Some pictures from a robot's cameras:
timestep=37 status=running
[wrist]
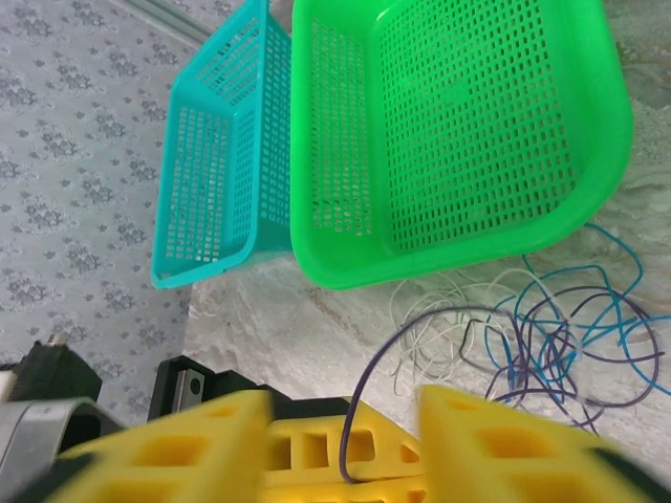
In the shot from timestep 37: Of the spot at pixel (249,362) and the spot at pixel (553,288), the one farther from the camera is the spot at pixel (249,362).
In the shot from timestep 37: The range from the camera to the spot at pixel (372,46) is 475 millimeters.
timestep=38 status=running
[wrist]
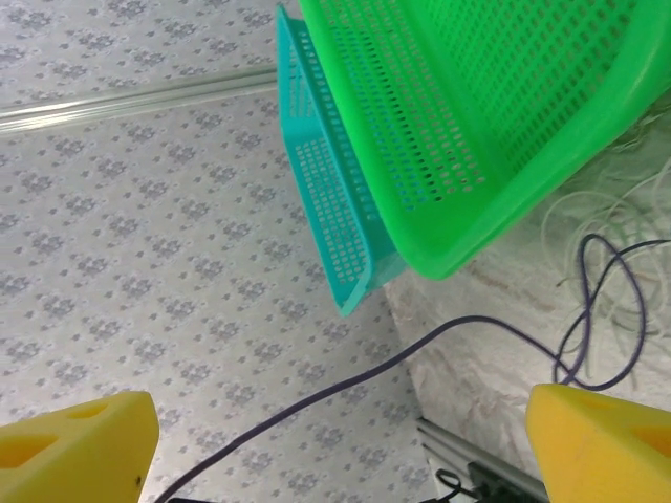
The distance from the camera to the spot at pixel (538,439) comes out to 90 millimeters.
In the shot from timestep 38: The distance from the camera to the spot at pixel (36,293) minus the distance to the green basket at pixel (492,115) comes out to 383 millimeters.
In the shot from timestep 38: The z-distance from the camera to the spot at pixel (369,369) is 756 millimeters.
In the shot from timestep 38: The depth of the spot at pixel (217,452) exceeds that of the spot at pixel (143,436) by 597 millimeters.
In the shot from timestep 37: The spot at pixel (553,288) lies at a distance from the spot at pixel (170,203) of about 524 millimeters.
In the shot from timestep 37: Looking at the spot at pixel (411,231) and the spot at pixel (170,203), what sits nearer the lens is the spot at pixel (411,231).
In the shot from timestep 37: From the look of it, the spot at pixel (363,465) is 119 millimeters from the camera.
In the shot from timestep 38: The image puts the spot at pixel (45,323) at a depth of 691 millimeters.
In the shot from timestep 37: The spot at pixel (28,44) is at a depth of 616 millimeters.
